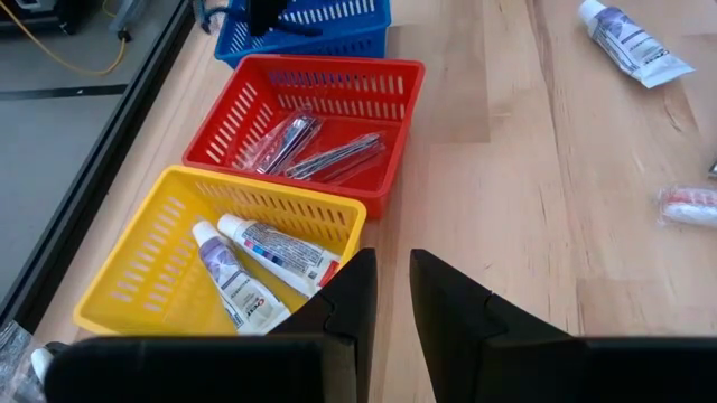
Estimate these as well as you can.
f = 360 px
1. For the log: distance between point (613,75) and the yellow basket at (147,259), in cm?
The 3D distance between point (613,75) and the yellow basket at (147,259) comes to 37.5 cm.
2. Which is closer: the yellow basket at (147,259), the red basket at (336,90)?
In the depth comparison of the yellow basket at (147,259) and the red basket at (336,90), the closer one is the yellow basket.
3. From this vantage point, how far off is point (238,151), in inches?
From the lens, point (238,151) is about 11.7 in away.
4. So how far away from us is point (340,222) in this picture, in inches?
Along the camera's viewing axis, point (340,222) is 9.0 in out.
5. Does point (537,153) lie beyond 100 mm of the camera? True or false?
true
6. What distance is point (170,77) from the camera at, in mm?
The camera sees point (170,77) at a depth of 399 mm.
